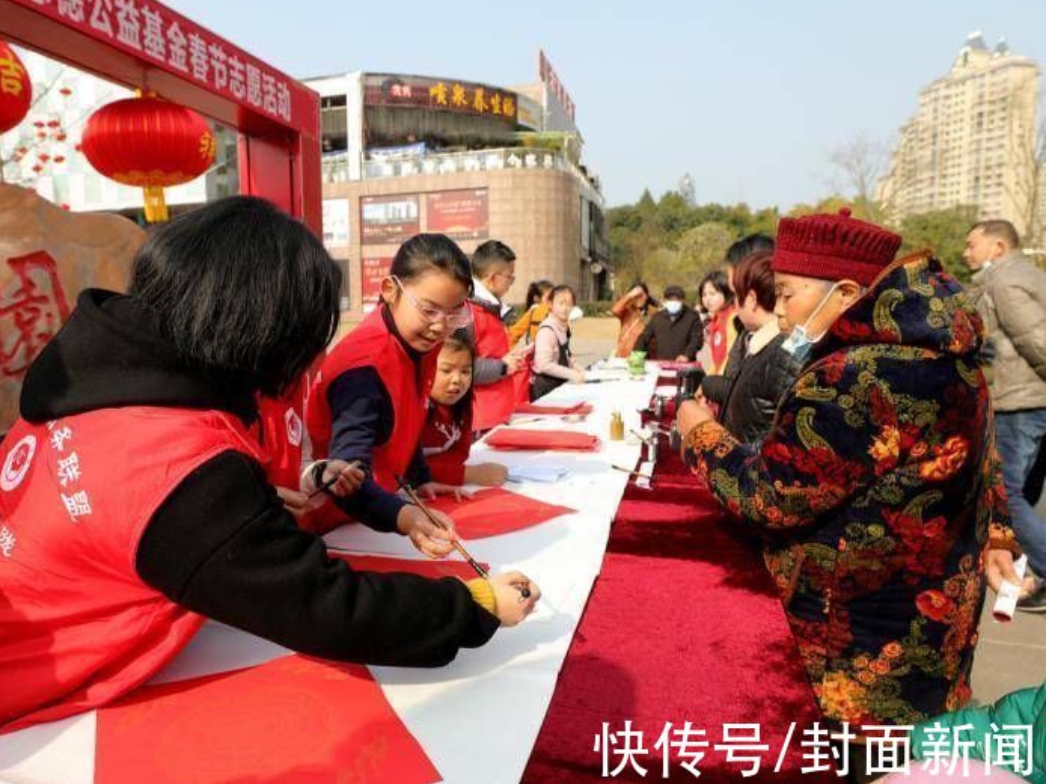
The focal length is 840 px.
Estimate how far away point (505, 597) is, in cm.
107.9
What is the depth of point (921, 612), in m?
1.185
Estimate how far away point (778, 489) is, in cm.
120.4
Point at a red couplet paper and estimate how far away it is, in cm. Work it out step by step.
Pixel: (261, 731)
Endpoints: (95, 735), (406, 728)
Apparent span = √((406 − 95)² + (735 − 728)²) = 311 px
Physical span ≈ 36.3 cm
Depth = focal length × physical span / apparent span = 840 × 36.3 / 311 = 98.0 cm
